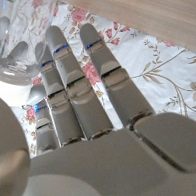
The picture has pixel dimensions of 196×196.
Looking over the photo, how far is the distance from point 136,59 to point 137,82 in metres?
0.058

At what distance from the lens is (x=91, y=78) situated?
0.581 meters

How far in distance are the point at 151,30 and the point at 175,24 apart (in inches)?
4.29

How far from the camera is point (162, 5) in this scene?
30.7 cm

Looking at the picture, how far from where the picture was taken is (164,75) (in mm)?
509

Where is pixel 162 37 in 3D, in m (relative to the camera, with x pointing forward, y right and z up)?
(0.486, 0.139, 0.131)

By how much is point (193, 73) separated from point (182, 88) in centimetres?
3.6

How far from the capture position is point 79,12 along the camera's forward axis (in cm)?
60.2

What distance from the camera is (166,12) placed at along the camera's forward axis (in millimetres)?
327

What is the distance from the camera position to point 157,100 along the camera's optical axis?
0.515 meters

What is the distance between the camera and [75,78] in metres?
0.121

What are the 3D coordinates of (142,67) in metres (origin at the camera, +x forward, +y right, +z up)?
(0.526, 0.108, 0.075)

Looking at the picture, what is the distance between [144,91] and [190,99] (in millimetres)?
96

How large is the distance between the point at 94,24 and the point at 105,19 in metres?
0.036

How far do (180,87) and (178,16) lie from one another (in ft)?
0.692

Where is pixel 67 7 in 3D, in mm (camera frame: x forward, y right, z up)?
(619, -108, 296)

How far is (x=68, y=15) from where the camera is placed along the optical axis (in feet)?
2.035

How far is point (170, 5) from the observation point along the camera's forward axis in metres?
0.292
